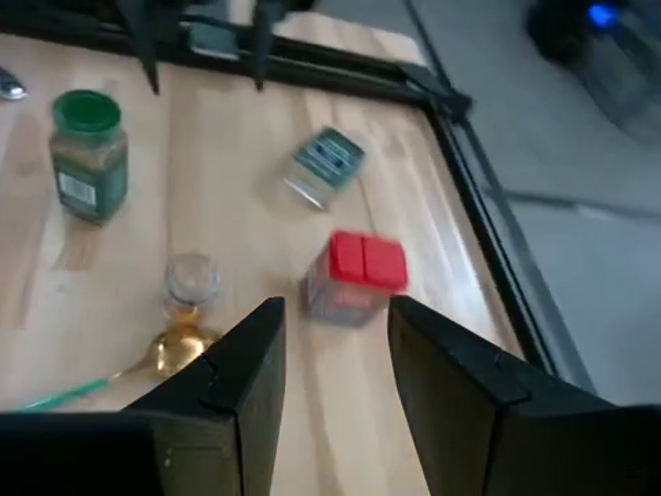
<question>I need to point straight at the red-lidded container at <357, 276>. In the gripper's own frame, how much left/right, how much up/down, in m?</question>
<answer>Right 0.028 meters / down 0.085 meters</answer>
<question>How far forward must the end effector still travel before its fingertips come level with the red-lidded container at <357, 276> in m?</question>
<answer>0.214 meters</answer>
